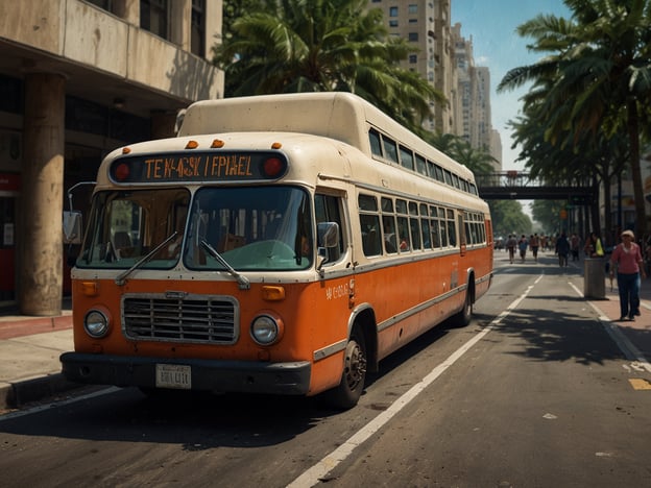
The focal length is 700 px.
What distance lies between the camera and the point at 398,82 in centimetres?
2352

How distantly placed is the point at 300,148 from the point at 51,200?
373 inches

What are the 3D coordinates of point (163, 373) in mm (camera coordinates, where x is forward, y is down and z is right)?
(6090, 1124, -1404)

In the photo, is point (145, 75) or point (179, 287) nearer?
point (179, 287)

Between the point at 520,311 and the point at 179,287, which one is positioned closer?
the point at 179,287

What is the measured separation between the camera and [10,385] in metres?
7.57

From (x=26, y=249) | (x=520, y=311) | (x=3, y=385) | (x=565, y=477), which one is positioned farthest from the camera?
(x=520, y=311)

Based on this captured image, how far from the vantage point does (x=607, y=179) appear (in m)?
49.0

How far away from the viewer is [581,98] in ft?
86.4

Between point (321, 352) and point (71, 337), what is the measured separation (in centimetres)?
680

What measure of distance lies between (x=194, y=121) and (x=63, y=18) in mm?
6442

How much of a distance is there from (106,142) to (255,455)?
13703 millimetres

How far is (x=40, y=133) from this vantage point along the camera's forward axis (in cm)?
1414

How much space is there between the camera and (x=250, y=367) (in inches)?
230

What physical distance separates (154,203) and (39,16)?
26.4ft

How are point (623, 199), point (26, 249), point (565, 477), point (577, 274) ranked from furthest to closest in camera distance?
point (623, 199)
point (577, 274)
point (26, 249)
point (565, 477)

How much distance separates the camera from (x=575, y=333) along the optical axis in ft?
43.6

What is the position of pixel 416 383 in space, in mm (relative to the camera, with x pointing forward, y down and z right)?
(8555, 1694, 1110)

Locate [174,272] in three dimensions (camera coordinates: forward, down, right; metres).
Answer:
(6.14, 0.25, -1.32)

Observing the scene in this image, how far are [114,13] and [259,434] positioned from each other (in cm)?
1246

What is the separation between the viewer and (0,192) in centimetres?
1463

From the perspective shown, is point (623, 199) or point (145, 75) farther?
point (623, 199)

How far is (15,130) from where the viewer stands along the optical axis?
14914mm
